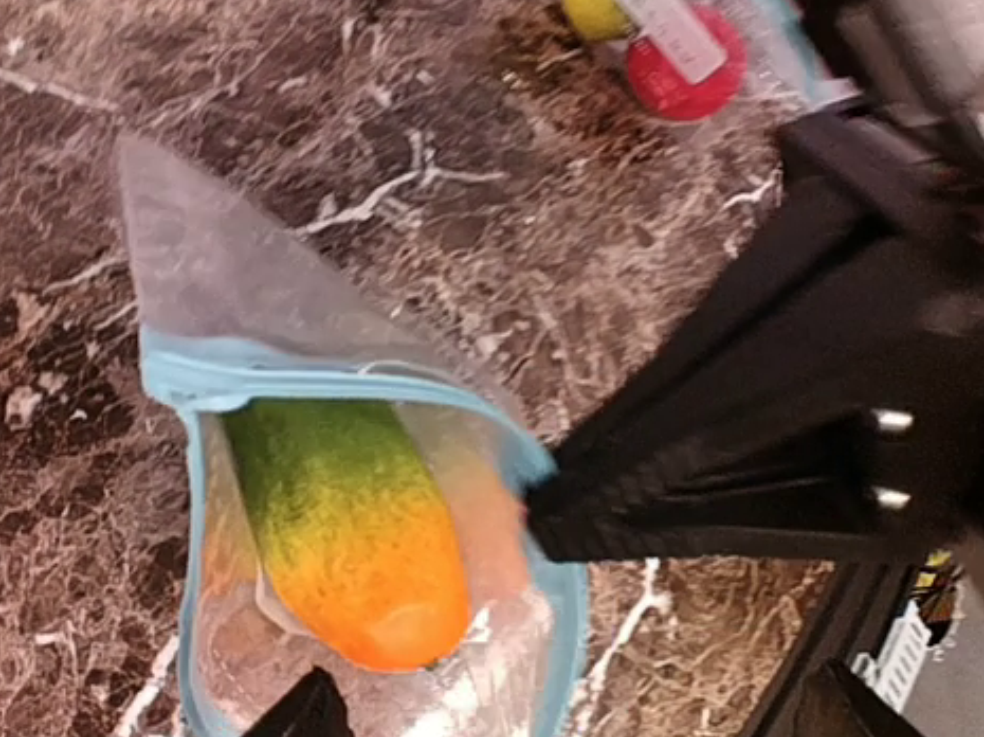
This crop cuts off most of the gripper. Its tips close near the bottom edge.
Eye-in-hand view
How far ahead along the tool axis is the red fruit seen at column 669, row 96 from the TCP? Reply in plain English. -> To be level with the red fruit seen at column 669, row 96, the gripper must still advance 38.8cm.
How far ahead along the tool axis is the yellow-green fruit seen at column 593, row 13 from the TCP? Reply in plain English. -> To be level with the yellow-green fruit seen at column 593, row 13, the gripper must still advance 39.3cm.
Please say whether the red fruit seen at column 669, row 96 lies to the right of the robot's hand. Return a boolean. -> True
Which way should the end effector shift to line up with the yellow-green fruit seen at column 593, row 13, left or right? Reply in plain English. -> To bring the tool in line with the yellow-green fruit seen at column 593, row 13, nudge it right.
